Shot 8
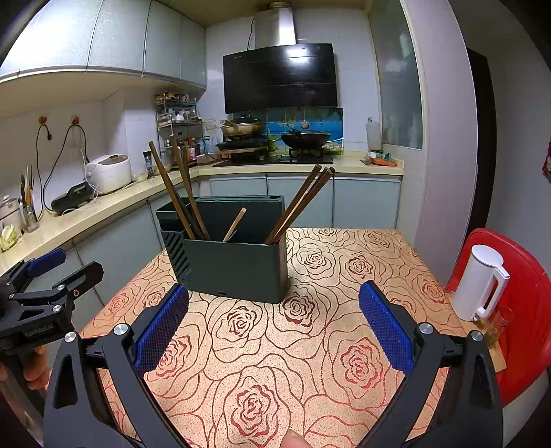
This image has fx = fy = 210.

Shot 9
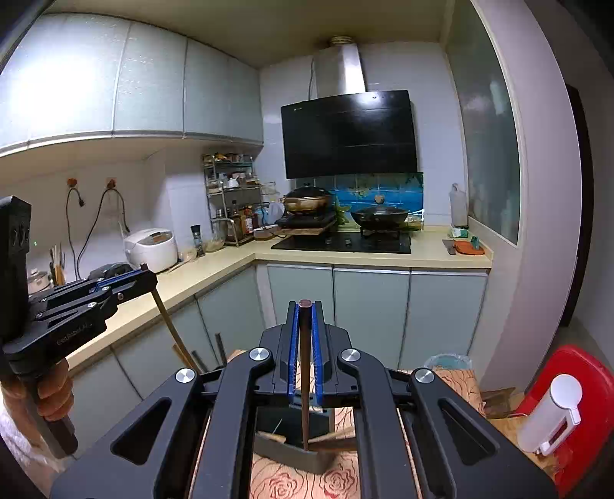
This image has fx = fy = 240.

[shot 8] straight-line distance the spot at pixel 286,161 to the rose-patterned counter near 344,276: 99.1 centimeters
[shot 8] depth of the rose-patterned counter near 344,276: 39.4 centimeters
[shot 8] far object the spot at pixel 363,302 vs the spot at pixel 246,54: the spot at pixel 246,54
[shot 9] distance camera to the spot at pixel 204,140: 114.3 centimeters
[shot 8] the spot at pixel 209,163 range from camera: 151.0 centimeters
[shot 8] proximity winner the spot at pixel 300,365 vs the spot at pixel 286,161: the spot at pixel 300,365
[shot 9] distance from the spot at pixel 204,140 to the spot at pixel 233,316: 98.4 centimeters
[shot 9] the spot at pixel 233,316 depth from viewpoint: 113.1 centimeters
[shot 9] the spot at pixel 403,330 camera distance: 106.8 centimeters
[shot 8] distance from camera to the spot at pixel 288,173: 113.1 centimeters
